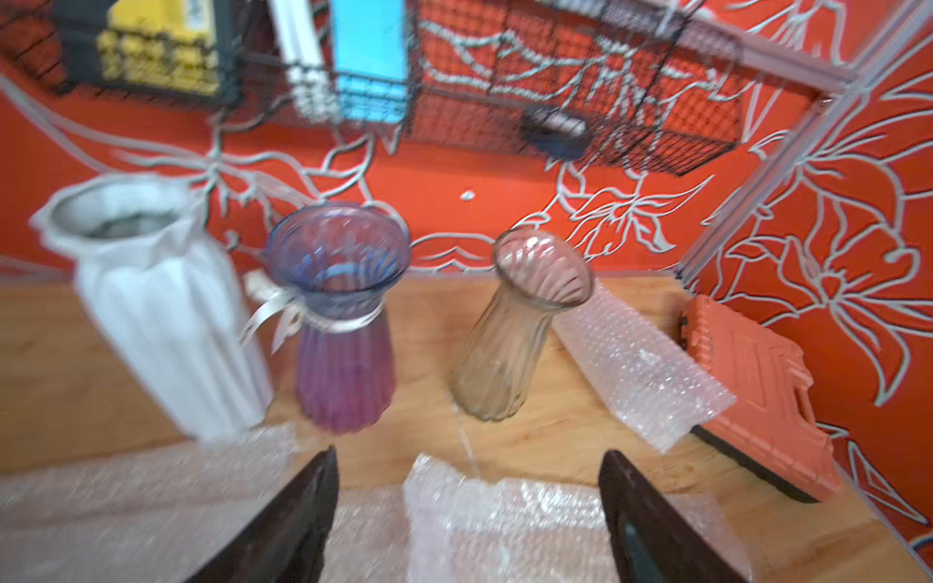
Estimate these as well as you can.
Prompt: If the white vase at (161, 323) drifted to the right in the image, would it gain clearance from the purple vase at (344, 354)?
Response: No.

Prompt: If the white vase at (161, 323) drifted to the left in the image and the purple vase at (344, 354) didn't move, would the two get closer horizontally?
Response: No.

